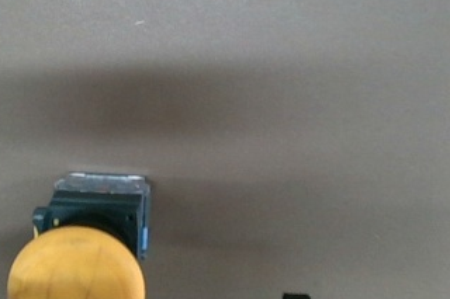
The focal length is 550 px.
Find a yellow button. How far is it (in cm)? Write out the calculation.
Pixel: (76, 287)
Opposite edges: (7, 291), (144, 291)
Apparent size = 144 - 7 = 137 px
Real size ≈ 3.8 cm
Depth = focal length * real size / apparent size = 550 * 3.8 / 137 = 15.3 cm
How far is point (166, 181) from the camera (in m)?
0.23
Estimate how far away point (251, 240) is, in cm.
23.1
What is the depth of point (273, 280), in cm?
23.3
